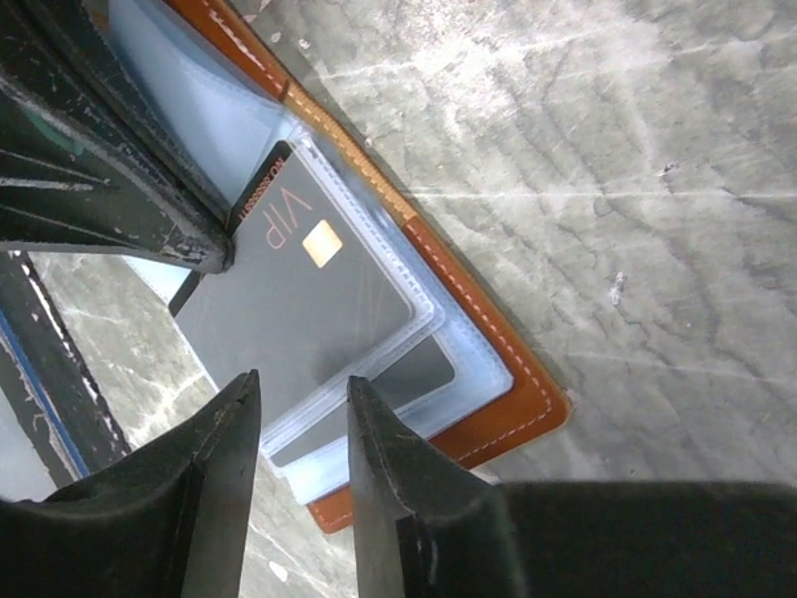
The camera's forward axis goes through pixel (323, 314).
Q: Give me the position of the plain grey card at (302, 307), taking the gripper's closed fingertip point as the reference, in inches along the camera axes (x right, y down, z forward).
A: (0.0, -0.8, 0.4)
